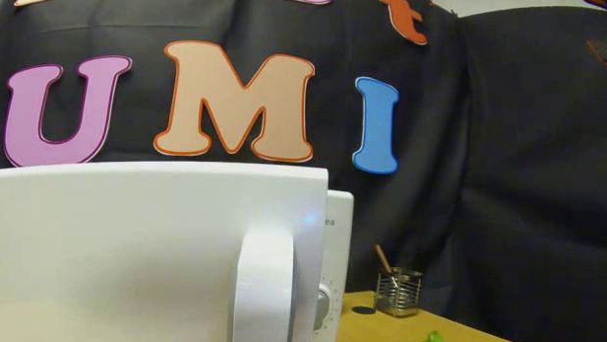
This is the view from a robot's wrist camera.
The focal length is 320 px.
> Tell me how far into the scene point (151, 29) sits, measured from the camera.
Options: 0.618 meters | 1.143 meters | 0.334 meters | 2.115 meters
0.618 meters
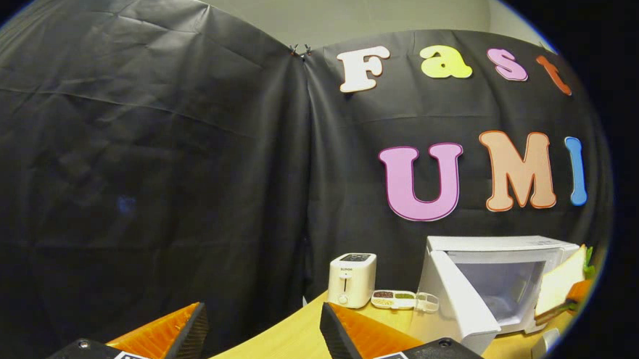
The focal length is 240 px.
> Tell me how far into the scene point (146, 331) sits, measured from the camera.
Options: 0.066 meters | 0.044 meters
0.066 meters
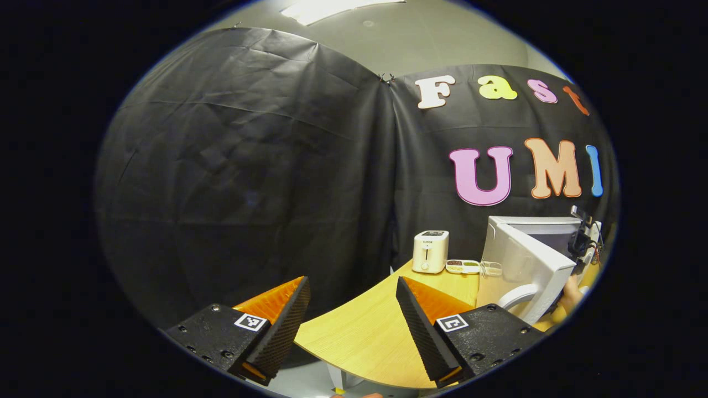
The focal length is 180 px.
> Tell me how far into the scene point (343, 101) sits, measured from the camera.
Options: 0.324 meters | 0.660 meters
0.660 meters
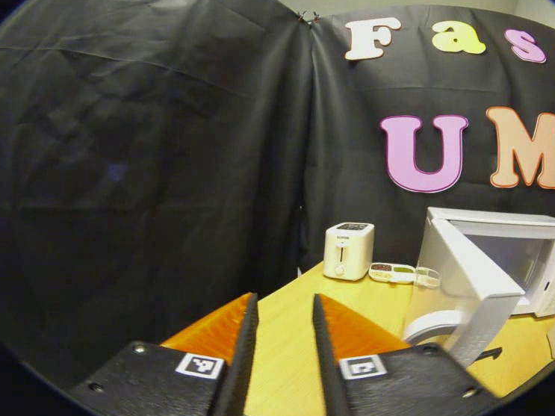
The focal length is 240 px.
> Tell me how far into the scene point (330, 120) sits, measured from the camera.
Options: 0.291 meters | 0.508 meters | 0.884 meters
0.884 meters
